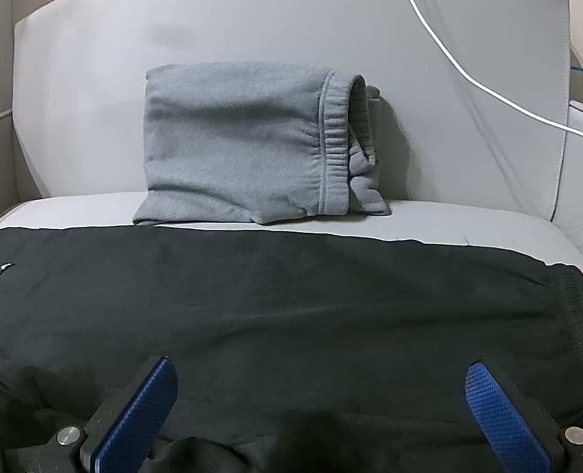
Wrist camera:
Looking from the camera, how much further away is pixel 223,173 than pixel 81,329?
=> 17 centimetres behind.
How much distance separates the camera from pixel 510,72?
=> 39 centimetres from the camera.
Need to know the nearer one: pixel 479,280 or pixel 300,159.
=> I'd say pixel 479,280.
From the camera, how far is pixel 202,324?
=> Estimated at 26 centimetres.
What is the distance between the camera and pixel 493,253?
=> Around 30 centimetres.
